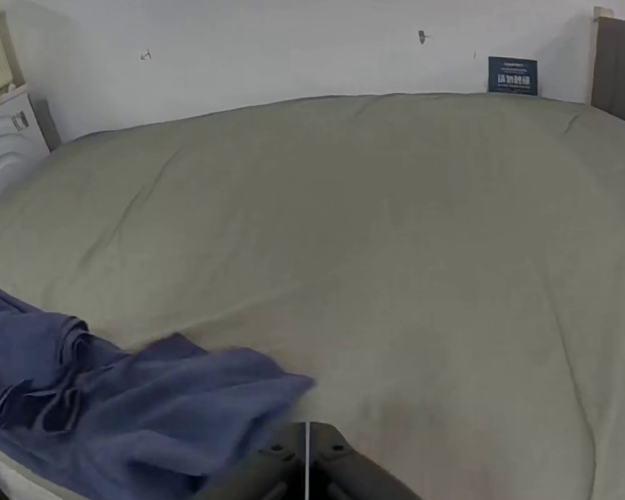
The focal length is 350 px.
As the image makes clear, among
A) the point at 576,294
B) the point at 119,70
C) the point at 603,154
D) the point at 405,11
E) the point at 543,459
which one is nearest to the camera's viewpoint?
the point at 543,459

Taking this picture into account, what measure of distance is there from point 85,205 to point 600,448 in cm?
88.4

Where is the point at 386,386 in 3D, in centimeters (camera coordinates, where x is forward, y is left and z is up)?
(26.5, -6.0, -10.9)

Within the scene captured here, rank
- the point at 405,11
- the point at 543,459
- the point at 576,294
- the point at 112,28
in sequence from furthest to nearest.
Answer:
the point at 112,28, the point at 405,11, the point at 576,294, the point at 543,459

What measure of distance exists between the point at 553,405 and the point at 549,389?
15 millimetres

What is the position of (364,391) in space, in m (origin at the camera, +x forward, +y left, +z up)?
(0.264, -0.042, -0.112)

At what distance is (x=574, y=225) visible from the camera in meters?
0.390

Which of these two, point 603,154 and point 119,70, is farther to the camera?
point 119,70

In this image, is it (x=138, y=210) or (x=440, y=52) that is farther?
(x=440, y=52)

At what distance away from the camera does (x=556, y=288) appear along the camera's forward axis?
0.317 meters

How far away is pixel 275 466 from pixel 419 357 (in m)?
0.233

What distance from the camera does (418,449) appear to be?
222 millimetres

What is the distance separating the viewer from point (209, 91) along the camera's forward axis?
118.5 cm

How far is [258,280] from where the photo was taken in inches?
15.05

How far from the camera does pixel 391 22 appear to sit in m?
0.962

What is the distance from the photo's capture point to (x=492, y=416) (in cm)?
22.9

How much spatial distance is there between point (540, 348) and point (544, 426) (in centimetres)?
7.7

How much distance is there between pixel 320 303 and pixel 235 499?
11.22 inches

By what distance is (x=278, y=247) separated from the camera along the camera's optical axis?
1.399 feet

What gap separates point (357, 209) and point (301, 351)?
0.773ft

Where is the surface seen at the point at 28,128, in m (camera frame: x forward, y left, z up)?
(1.154, 1.220, 0.547)

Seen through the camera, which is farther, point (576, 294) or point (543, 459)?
point (576, 294)

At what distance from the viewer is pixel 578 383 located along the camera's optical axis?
0.764ft
